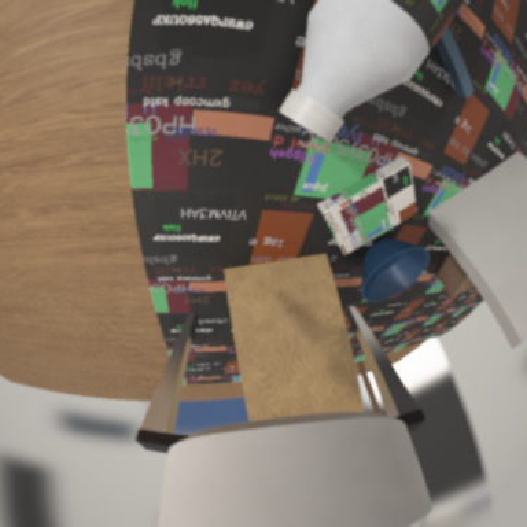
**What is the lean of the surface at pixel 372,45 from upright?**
Approx. 61°.

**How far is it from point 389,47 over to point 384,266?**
Approx. 232 millimetres.

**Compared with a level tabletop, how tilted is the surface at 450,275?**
Approx. 90°.

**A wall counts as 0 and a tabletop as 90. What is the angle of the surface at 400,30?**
Approx. 84°.

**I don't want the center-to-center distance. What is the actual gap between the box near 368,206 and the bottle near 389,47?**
Approx. 63 millimetres.

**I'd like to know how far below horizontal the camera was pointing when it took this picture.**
Approx. 41°.

